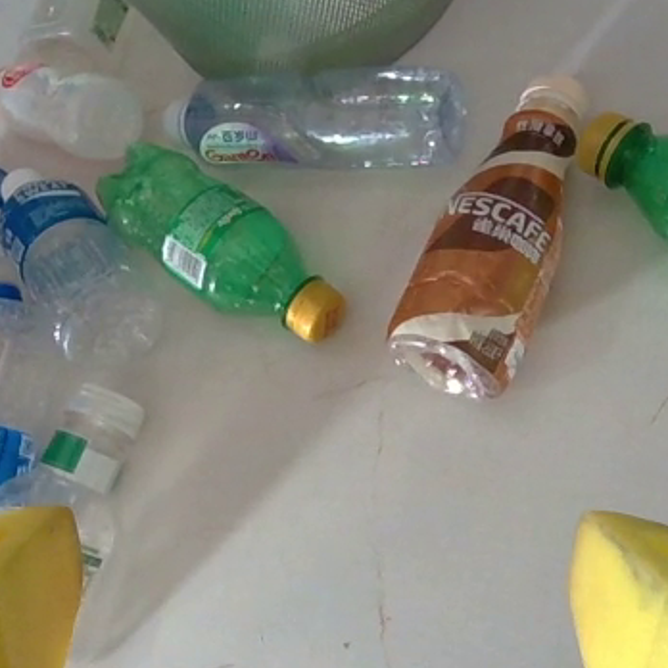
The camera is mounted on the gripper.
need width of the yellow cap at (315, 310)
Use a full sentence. The real-world width of the yellow cap at (315, 310) is close to 27 mm.
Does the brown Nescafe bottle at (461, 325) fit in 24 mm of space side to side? nope
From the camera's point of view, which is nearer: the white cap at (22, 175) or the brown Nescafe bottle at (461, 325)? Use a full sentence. Comparing the white cap at (22, 175) with the brown Nescafe bottle at (461, 325), the nearer to the camera is the brown Nescafe bottle.
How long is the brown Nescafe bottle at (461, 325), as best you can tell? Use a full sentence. In the real world, the longest dimension of the brown Nescafe bottle at (461, 325) is about 166 mm.
